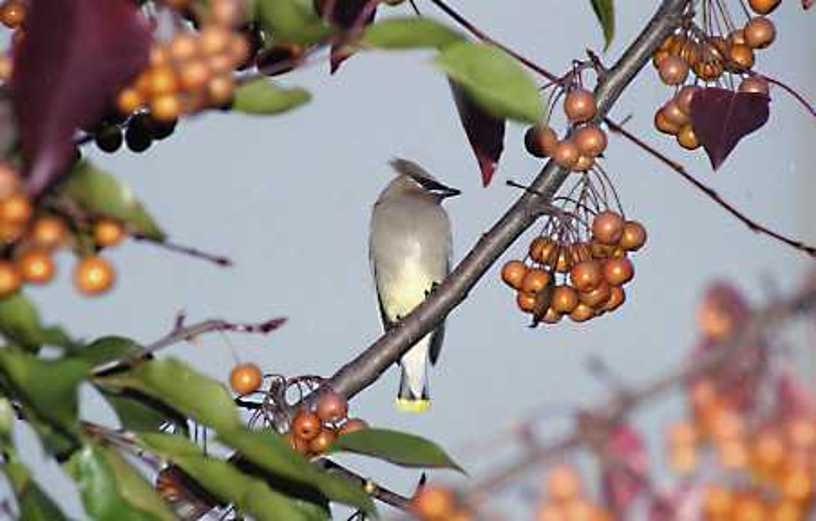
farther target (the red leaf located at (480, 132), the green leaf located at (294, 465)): the red leaf
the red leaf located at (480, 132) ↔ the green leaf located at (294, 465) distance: 0.3 metres
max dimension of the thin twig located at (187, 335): 0.1 metres
